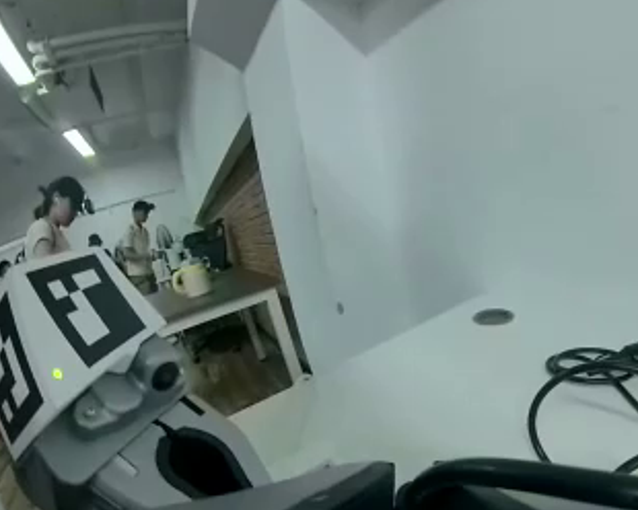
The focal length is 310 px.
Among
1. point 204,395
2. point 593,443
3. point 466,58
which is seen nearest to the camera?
point 593,443

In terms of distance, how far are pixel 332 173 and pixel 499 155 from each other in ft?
1.27

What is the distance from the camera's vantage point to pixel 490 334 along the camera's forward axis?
0.39 metres

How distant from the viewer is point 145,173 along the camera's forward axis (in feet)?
18.11

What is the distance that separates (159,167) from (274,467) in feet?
20.46

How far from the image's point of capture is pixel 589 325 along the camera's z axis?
1.046 feet

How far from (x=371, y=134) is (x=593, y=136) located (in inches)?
20.96

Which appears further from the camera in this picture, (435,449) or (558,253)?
(558,253)

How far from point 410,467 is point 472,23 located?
69.1 cm

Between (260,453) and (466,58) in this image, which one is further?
(466,58)

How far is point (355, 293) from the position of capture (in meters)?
0.78

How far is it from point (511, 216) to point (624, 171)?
0.682ft

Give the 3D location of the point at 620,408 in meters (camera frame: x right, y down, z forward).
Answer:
(0.262, 0.133, 0.168)

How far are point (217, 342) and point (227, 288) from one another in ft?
6.02

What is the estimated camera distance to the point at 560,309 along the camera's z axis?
392 mm

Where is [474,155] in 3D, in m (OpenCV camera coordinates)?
(0.277, -0.198, 0.529)

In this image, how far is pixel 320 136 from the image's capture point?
0.74 m

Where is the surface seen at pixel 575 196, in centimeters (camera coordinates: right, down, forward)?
(37.0, -10.5, 36.3)

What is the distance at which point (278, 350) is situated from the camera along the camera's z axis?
261.1 centimetres

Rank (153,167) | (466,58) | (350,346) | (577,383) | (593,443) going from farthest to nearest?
(153,167), (350,346), (466,58), (577,383), (593,443)

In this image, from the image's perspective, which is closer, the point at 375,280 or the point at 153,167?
the point at 375,280

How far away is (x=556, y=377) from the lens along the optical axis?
0.22 metres

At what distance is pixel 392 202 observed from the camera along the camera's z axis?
0.79 meters
